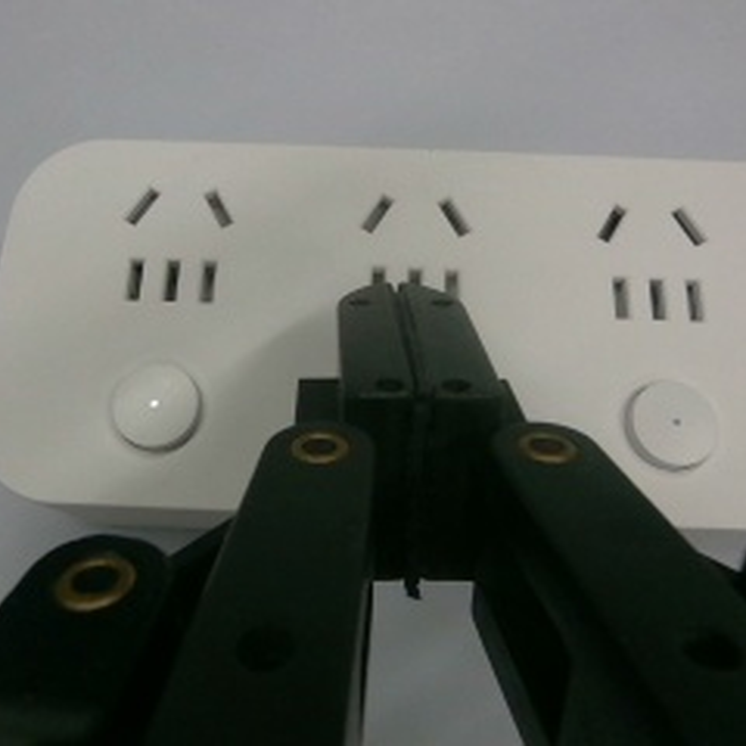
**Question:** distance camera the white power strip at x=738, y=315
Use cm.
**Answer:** That's 11.6 centimetres.

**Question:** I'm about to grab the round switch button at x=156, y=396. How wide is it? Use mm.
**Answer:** Looks like 14 millimetres.

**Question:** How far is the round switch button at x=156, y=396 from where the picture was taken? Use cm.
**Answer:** It's roughly 11.1 centimetres from the lens.

